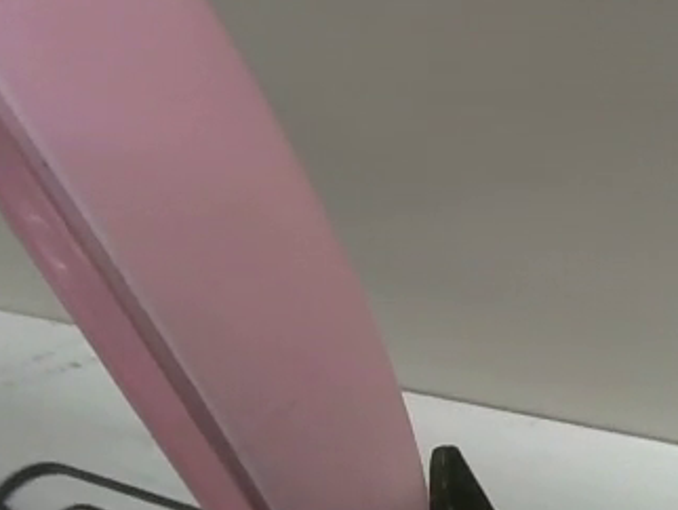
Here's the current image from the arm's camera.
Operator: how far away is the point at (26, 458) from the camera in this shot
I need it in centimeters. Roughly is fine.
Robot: 54
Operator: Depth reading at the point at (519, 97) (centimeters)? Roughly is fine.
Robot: 33
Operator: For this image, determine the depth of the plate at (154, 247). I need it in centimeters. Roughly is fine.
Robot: 7
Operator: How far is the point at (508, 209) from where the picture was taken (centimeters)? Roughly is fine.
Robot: 37
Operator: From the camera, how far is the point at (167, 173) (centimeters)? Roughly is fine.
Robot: 8
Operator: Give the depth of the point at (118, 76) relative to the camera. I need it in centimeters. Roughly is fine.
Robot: 8
